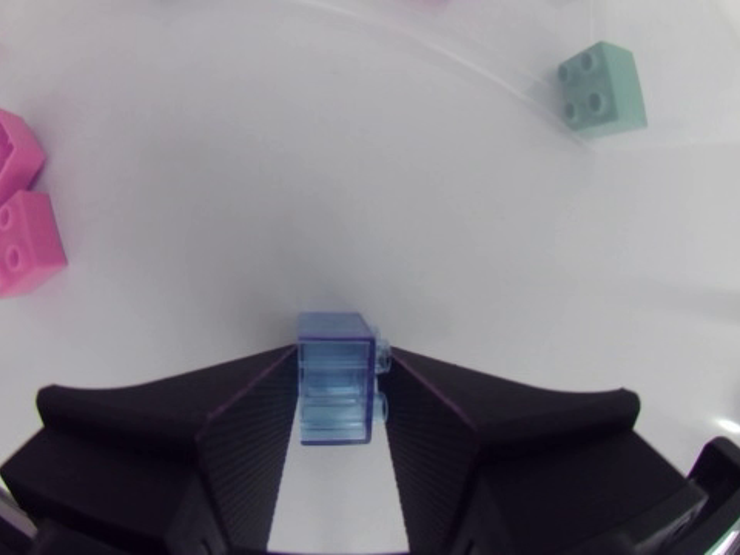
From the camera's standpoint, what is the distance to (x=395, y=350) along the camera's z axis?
0.097 metres

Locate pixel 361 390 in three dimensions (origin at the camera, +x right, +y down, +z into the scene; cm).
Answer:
(-0.2, 3.2, 9.4)

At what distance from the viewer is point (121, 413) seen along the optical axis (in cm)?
3.7

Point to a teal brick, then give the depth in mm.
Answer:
(602,88), 91 mm

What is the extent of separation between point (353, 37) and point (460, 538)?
14.5 centimetres

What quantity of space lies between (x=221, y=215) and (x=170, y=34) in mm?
79

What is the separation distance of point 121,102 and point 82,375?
109mm

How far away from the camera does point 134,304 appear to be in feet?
0.340

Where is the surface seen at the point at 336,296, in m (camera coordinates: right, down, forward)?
(-0.011, 0.006, 0.114)

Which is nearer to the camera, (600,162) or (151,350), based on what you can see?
(151,350)

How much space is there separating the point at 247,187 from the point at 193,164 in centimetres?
2.1

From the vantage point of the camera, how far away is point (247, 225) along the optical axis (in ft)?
0.353

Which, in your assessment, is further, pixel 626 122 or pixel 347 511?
pixel 347 511

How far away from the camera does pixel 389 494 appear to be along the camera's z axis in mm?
126

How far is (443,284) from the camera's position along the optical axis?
0.120 metres

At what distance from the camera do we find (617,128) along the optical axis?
0.101 metres

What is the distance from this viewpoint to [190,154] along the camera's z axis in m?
0.102
